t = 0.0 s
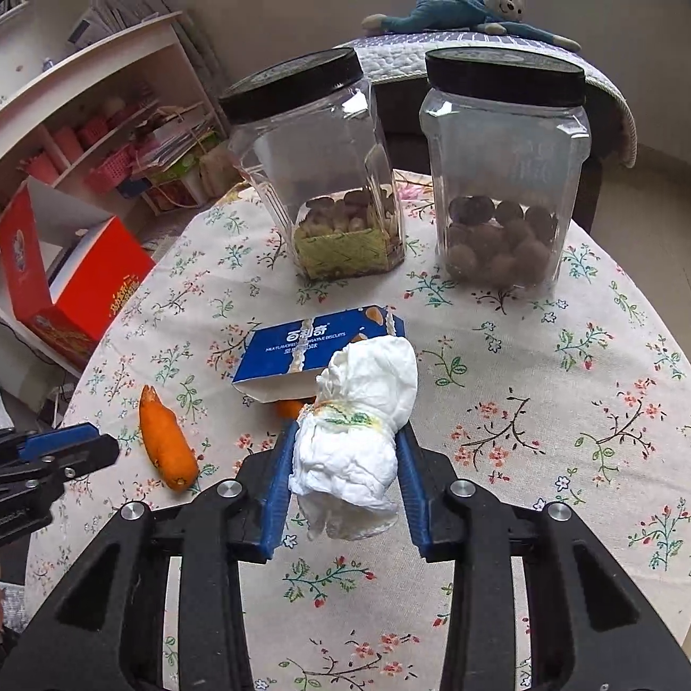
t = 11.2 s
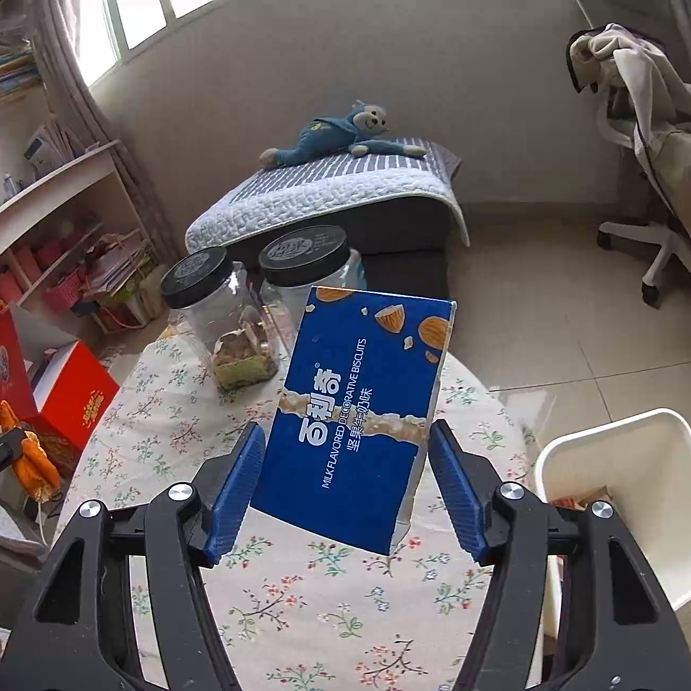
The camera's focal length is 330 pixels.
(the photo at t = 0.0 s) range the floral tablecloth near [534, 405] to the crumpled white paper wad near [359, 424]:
0.129m
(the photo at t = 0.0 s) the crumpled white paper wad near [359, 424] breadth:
0.031m
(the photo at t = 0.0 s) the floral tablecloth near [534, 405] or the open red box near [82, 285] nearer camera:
The floral tablecloth
